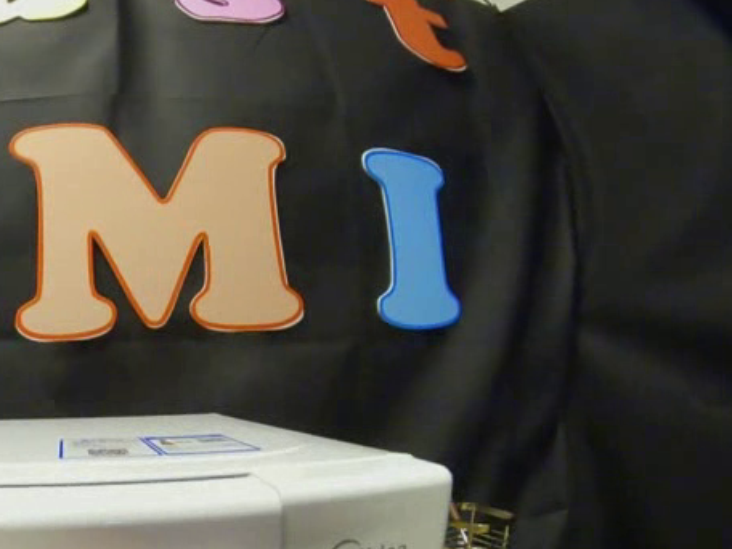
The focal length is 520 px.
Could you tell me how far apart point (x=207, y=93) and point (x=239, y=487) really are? Around 65.1 cm.
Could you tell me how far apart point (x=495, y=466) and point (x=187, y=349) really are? Around 53.9 cm.
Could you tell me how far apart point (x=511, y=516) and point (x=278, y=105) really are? Around 65.4 cm.
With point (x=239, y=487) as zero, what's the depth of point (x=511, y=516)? Around 38.4 cm.
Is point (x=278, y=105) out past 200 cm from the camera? No.
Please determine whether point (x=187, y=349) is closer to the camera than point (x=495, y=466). Yes.
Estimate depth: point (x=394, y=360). Around 69.7 cm.
